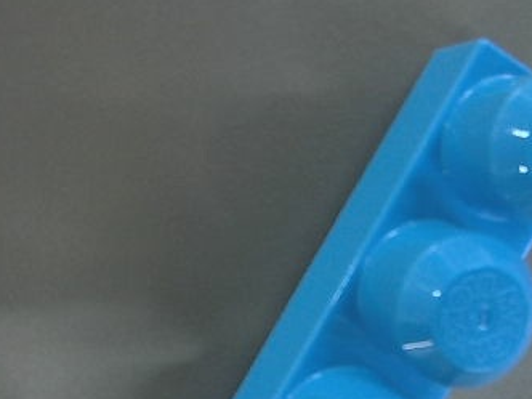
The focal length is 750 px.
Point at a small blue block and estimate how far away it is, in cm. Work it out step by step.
Location: (412, 306)
Endpoints: (302, 281), (480, 384)
Span in pixels = sqrt((480 - 302)**2 + (384 - 281)**2) = 206 px
True span ~ 3.9 cm
Depth = focal length * true span / span in pixels = 750 * 3.9 / 206 = 14.2 cm
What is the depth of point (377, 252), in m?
0.143
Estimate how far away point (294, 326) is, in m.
0.150
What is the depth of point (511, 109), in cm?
13.4
